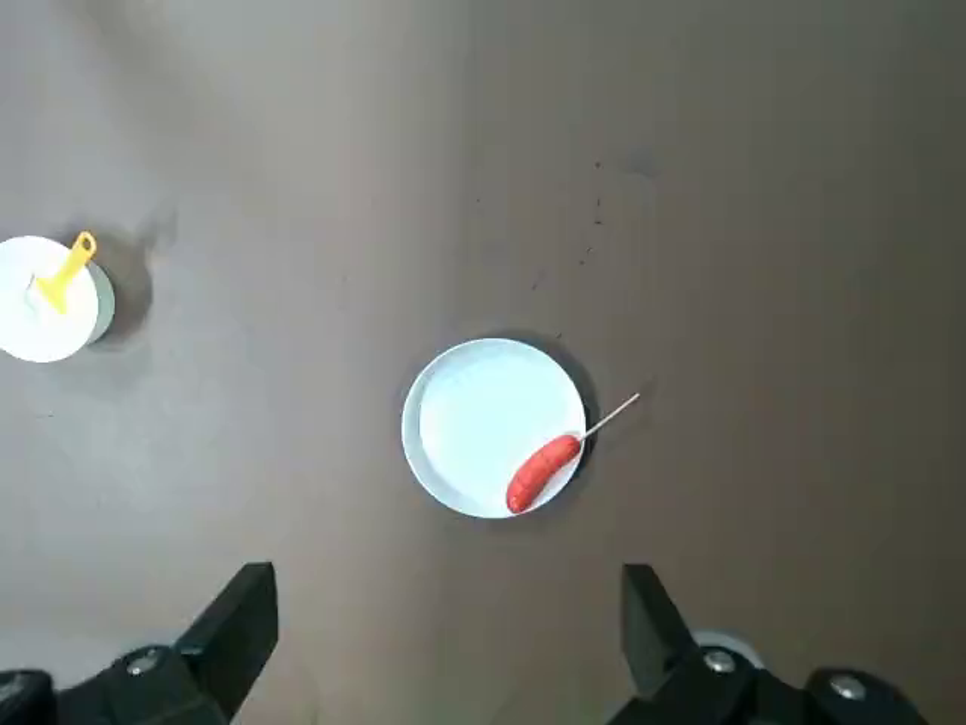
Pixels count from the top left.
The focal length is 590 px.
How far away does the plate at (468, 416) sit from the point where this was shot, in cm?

The plate at (468, 416) sits 59.7 cm from the camera.

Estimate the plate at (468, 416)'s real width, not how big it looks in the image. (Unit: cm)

From the image, the width of the plate at (468, 416) is estimated at 18.7 cm.

